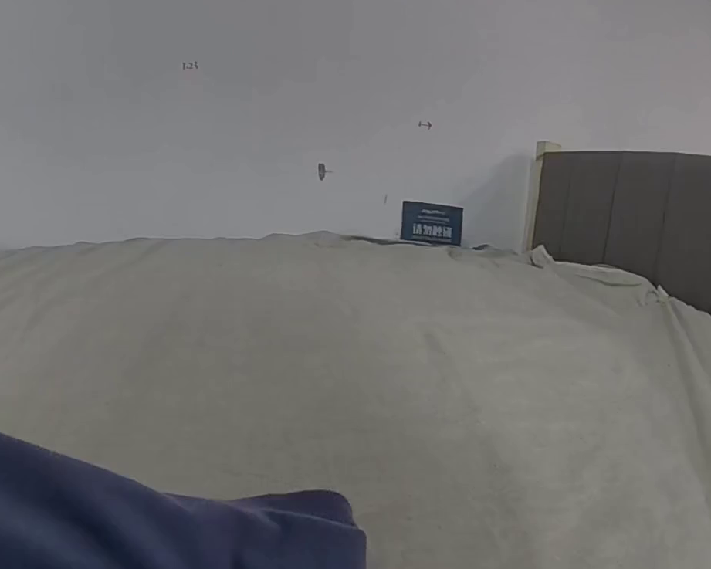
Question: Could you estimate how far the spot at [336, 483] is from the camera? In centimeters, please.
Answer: About 18.1 centimeters from the camera.

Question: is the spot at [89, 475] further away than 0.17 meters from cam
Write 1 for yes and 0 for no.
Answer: 0

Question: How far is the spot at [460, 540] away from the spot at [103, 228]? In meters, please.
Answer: Looks like 1.172 meters.

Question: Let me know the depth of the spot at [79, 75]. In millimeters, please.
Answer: Approximately 958 millimeters.

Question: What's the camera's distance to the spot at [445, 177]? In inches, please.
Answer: About 47.9 inches from the camera.

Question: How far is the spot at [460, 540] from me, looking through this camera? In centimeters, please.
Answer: Roughly 15.5 centimeters.

